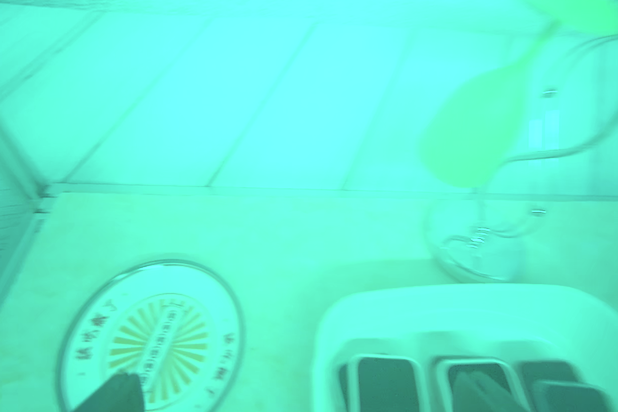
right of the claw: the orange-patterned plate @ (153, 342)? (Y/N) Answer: N.
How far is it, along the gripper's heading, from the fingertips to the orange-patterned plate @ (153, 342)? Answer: Roughly 19.0 cm.
